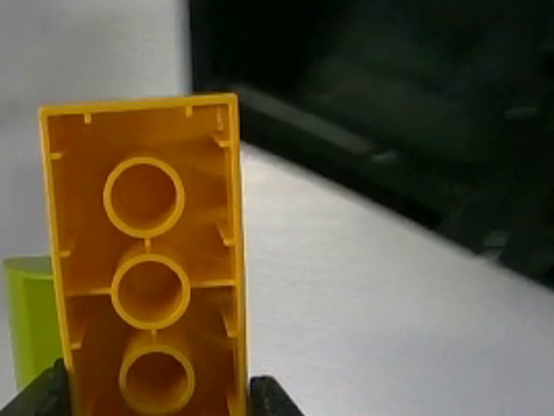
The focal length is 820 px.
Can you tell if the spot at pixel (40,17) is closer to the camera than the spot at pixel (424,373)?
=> No.
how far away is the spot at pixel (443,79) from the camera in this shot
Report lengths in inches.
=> 12.5 inches.
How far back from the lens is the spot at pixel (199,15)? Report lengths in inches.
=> 10.6 inches.
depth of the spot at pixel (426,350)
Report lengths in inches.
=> 12.2 inches.
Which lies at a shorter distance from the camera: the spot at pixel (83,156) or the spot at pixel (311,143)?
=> The spot at pixel (83,156).
